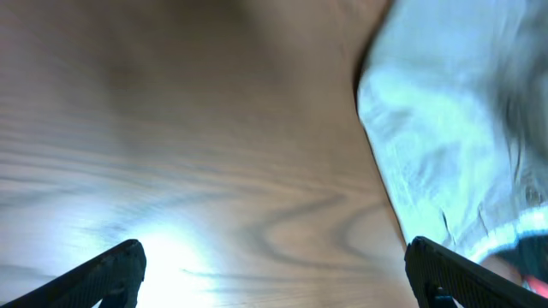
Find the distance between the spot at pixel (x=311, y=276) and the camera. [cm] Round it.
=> About 28cm
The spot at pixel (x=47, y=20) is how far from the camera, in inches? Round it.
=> About 7in
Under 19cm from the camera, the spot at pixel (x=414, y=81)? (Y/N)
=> N
